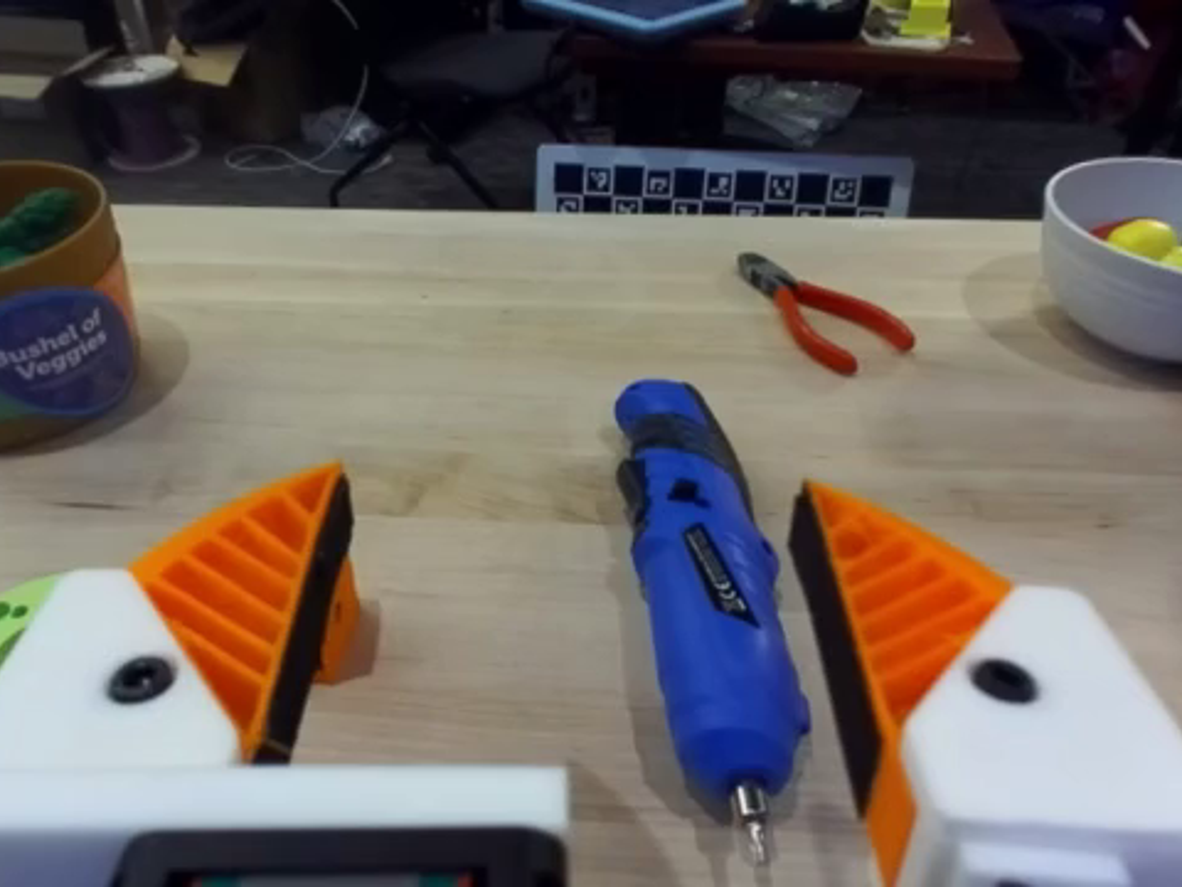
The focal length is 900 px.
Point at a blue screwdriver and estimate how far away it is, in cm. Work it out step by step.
Pixel: (703, 555)
Endpoints: (653, 633), (773, 607)
Span in pixels = √((773 − 653)² + (633 − 607)²) = 123 px
Physical span ≈ 4.3 cm
Depth = focal length × physical span ÷ span in pixels = 900 × 4.3 ÷ 123 = 31.5 cm
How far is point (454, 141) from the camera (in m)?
2.990
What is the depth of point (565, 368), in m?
0.496
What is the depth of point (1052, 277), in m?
0.495
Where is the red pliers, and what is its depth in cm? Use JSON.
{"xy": [791, 294], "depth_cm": 53.4}
